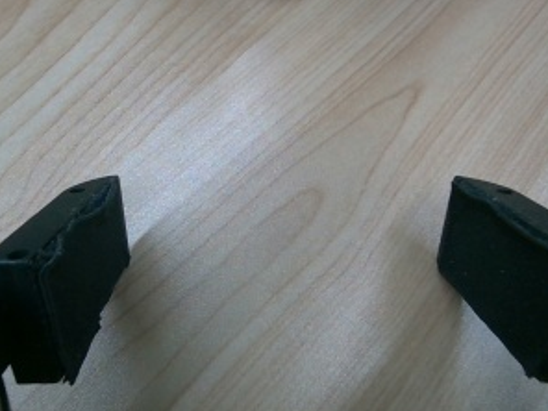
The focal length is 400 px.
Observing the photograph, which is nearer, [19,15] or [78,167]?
[78,167]

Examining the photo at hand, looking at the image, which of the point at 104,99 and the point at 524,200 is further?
the point at 104,99

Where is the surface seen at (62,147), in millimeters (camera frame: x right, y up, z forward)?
(-61, 17, 112)

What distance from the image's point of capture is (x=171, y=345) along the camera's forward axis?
0.091m

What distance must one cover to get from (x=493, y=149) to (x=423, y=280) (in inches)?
1.86

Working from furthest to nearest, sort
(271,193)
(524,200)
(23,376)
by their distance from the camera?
(271,193) > (524,200) > (23,376)

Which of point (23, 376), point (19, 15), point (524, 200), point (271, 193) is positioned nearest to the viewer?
point (23, 376)

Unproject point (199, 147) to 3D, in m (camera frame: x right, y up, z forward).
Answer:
(-0.022, 0.017, 0.114)

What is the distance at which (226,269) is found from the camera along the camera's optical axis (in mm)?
100

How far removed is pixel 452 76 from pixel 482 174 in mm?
35

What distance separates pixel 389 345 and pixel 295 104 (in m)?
0.072

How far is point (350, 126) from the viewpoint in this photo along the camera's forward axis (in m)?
0.120

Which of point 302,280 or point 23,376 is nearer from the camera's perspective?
point 23,376

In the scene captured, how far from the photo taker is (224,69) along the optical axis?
0.127 meters

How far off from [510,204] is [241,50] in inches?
3.59

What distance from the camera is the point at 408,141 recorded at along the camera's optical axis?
11.9 centimetres

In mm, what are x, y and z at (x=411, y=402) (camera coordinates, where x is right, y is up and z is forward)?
(30, -44, 89)

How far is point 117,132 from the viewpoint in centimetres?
11.5

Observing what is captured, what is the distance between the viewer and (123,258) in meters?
0.093

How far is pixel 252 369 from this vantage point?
9.0cm

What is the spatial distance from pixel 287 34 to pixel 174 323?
0.322 feet

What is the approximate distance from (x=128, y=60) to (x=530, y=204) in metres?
0.116

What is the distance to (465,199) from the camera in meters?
0.085
